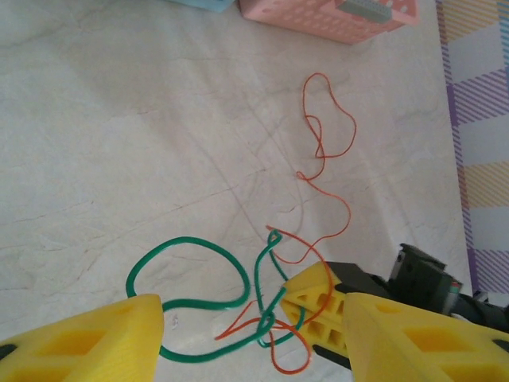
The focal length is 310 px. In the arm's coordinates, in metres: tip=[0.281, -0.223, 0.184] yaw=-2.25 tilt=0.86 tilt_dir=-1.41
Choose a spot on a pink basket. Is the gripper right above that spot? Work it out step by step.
Pink basket: at (319, 17)
Where the gripper would land: (109, 269)
Offset right in the image ≈ 0.174 m
Offset up in the image ≈ 0.246 m
Image right, in the arm's axes = (cos(yaw), sin(yaw)) = (cos(-2.25), sin(-2.25)) = (-0.628, -0.778)
Image up, in the arm's axes = (-sin(yaw), cos(yaw)) = (0.778, -0.628)
Move = offset right · image right + offset up · image up = 0.174 · (-0.628, -0.778) + 0.246 · (0.778, -0.628) = (0.082, -0.290) m
Goal = tip + move = (0.281, -0.223) + (0.082, -0.290) = (0.363, -0.513) m
Length of the move = √(0.082² + (-0.290)²) = 0.301 m
Lined up (within 0.02 m)? 0.301 ≥ 0.02, so no
